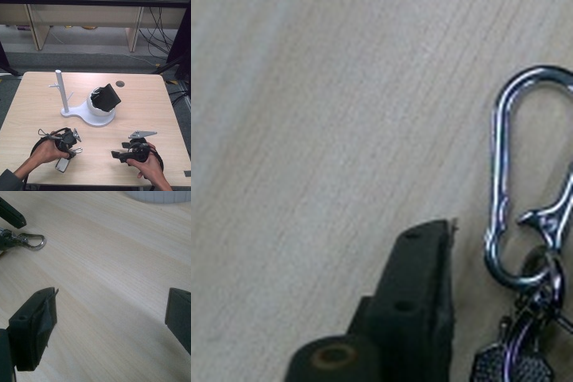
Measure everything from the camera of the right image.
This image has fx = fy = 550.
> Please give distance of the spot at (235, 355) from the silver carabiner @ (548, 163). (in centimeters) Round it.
Approximately 8 cm.
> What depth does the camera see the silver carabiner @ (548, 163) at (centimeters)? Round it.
Approximately 11 cm.
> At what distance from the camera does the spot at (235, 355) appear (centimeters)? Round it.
Approximately 13 cm.
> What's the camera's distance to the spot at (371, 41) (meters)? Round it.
Approximately 0.12 m.
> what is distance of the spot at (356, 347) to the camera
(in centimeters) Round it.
Approximately 7 cm.
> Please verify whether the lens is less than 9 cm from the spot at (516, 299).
No.
